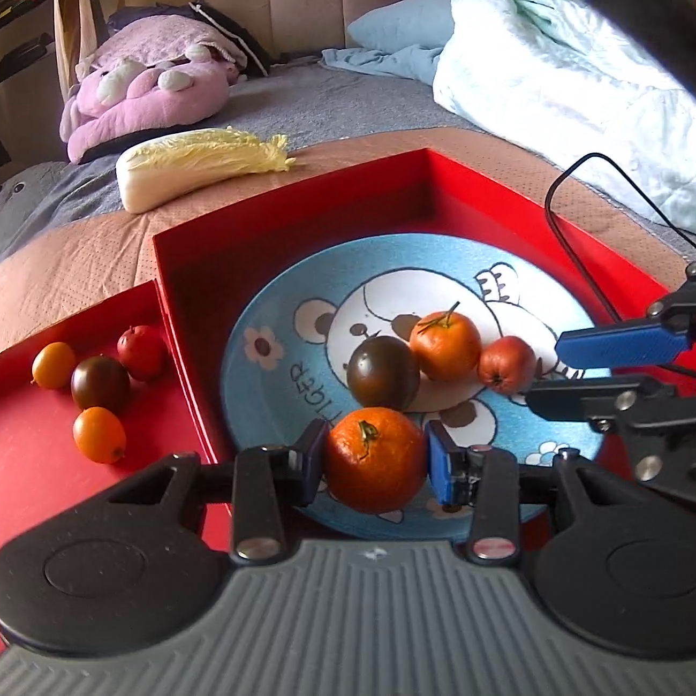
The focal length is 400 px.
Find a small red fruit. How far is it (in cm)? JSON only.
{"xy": [506, 364], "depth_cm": 19.2}
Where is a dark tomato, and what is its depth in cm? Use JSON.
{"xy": [383, 371], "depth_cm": 18.5}
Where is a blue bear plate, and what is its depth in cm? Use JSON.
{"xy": [281, 406], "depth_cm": 20.5}
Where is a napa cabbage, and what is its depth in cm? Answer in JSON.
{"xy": [200, 166], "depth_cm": 39.1}
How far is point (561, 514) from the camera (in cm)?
7.7
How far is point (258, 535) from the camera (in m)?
0.062
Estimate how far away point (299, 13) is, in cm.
125.3
